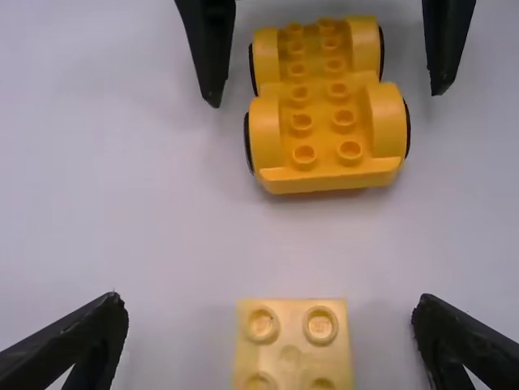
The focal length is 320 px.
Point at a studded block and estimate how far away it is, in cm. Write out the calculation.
Pixel: (292, 345)
Edges: (236, 344), (351, 344)
Size in pixels = 351 - 236 = 115 px
Physical size ~ 3.1 cm
Distance = focal length * physical size / size in pixels = 320 * 3.1 / 115 = 8.6 cm
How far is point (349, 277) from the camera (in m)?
0.112
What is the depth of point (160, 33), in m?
0.217
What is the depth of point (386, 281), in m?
0.109
